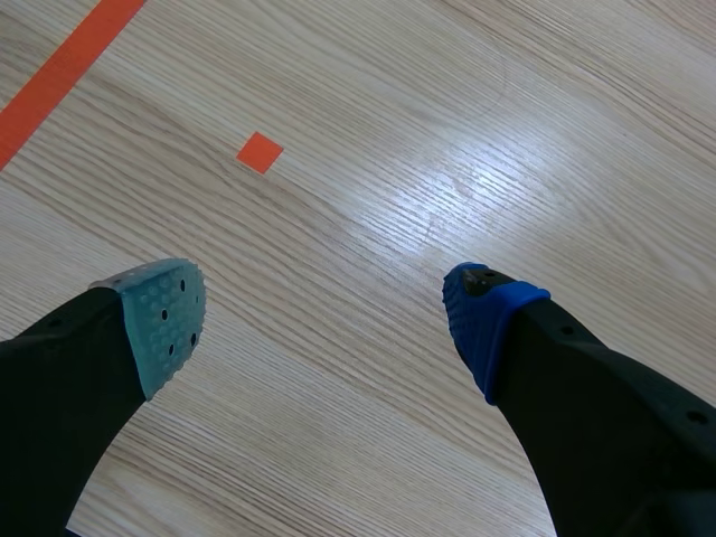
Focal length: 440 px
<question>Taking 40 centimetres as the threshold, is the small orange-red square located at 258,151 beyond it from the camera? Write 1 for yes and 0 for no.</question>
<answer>0</answer>
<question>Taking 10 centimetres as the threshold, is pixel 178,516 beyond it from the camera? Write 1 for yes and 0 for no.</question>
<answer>1</answer>
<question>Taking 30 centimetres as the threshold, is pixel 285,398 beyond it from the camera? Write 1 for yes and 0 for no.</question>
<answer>0</answer>
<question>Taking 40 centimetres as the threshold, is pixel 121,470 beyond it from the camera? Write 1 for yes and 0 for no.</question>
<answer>0</answer>
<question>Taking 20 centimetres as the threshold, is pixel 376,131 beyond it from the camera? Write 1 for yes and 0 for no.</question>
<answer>1</answer>
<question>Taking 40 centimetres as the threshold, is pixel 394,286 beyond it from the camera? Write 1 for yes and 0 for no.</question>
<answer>0</answer>
